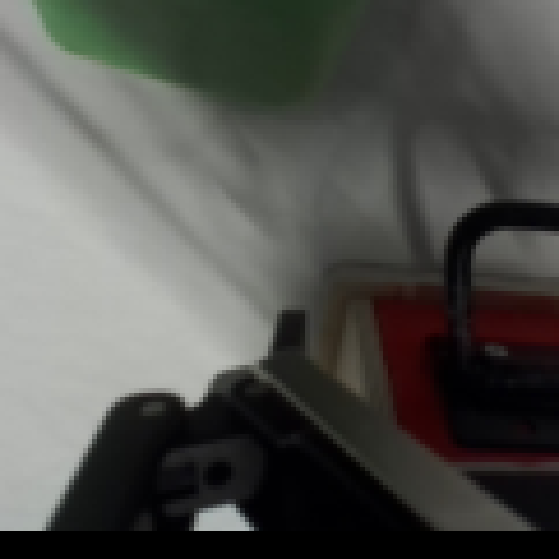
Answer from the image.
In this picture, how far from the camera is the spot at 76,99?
approximately 18.1 centimetres

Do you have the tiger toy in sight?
no

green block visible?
yes

